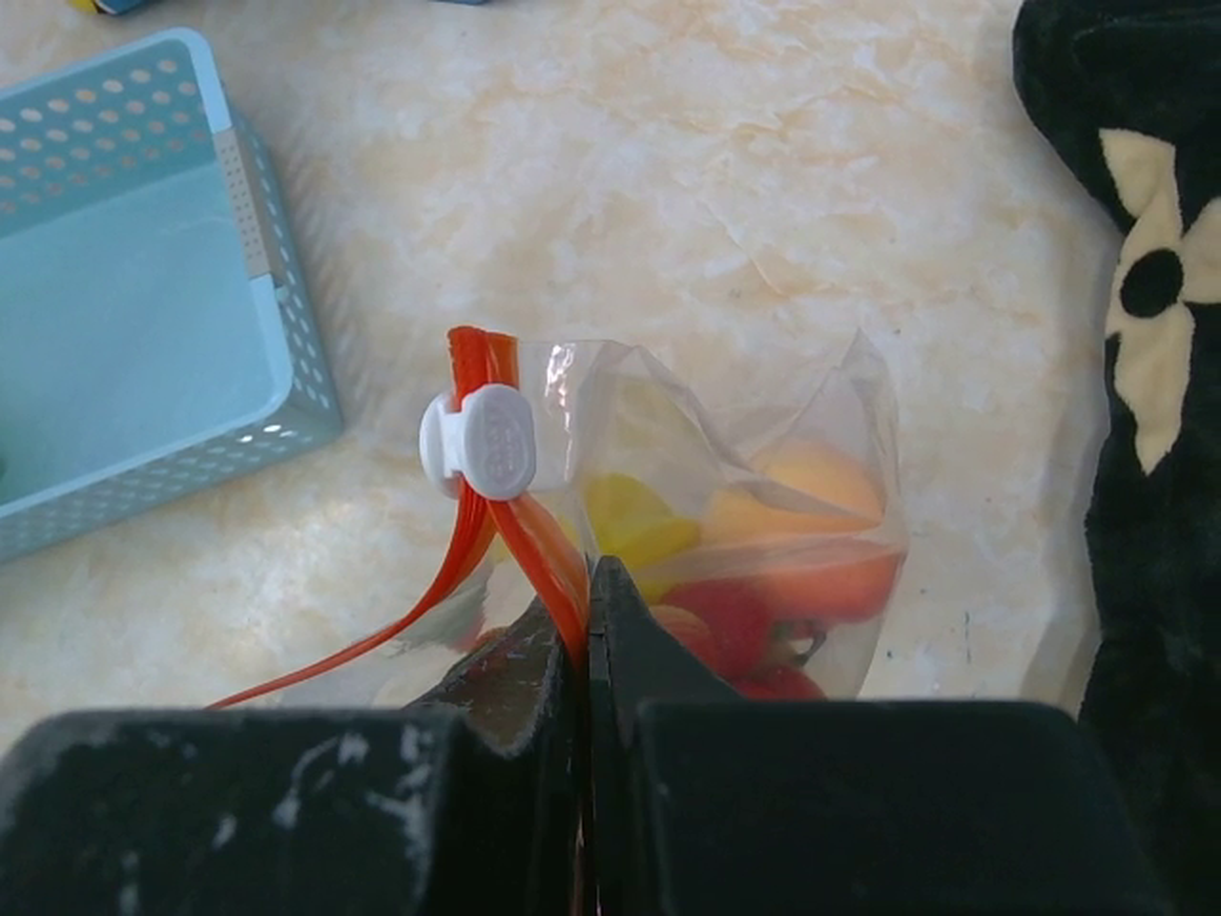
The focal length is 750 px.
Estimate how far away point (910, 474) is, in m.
0.379
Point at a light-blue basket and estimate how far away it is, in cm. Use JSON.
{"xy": [163, 363], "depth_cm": 41.9}
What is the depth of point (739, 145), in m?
0.417
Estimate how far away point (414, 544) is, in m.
0.393
